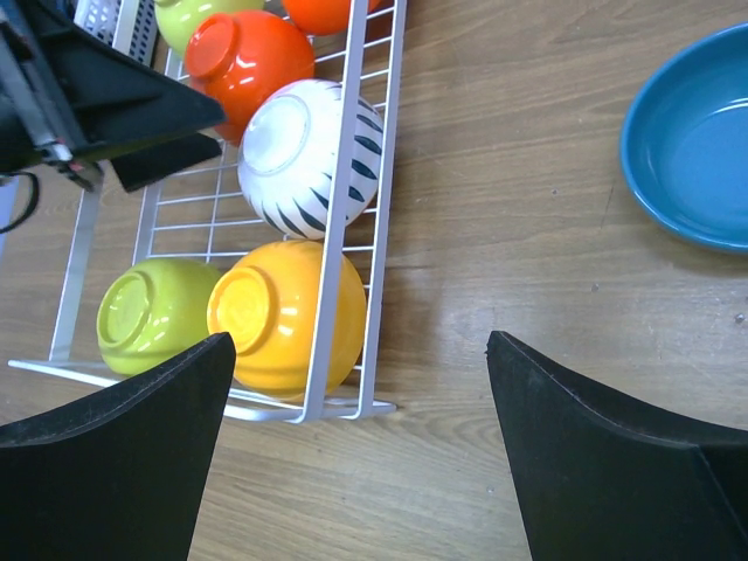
**Which way should the blue bowl at column 684, row 137 slide to reach the nearer side edge of the photo, right or left?
A: left
B: right**
B

**Would the horizontal pixel coordinate of the centre be smaller than that of the blue bowl at column 684, row 137?
A: yes
B: no**
A

